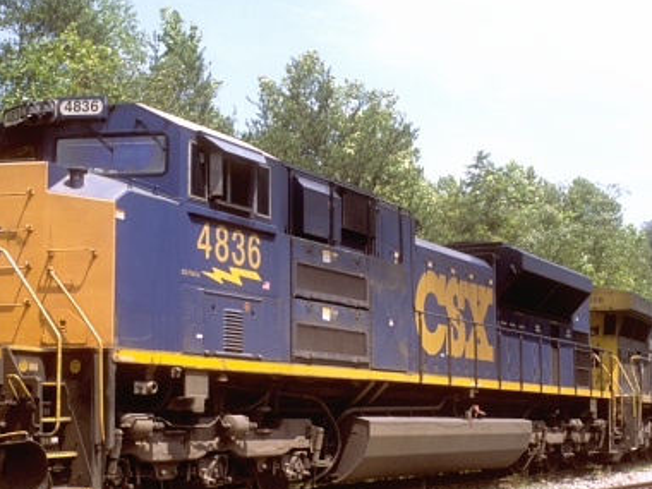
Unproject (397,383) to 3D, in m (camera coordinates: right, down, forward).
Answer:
(0.85, 1.66, 12.30)

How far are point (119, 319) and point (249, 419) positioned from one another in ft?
7.42

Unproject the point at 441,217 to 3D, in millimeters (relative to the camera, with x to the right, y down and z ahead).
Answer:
(4448, -1050, 39669)

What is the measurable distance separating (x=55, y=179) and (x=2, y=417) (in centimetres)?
204

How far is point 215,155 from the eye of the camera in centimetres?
944

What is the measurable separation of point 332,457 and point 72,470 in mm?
4235

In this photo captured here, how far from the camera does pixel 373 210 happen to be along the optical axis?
12041 mm

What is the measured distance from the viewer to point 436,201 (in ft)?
129

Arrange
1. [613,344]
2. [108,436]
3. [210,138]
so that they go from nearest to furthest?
[108,436], [210,138], [613,344]

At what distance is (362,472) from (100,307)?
4.31 m

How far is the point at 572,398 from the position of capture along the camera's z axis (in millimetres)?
17042

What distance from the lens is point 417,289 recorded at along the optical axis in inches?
510

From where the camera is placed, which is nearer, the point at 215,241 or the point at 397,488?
the point at 215,241

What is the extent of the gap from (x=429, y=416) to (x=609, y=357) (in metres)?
6.04

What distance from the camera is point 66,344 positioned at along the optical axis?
26.7ft

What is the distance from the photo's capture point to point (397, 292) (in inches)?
488

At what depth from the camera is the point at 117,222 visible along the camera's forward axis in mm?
8341

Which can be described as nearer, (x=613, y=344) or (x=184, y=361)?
(x=184, y=361)

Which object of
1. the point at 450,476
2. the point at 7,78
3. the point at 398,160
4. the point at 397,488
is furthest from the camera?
the point at 398,160

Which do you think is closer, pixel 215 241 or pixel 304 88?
pixel 215 241

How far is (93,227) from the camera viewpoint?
8319mm

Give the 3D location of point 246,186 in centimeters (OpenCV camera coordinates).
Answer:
(-75, -55, 980)

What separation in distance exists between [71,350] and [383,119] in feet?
84.7
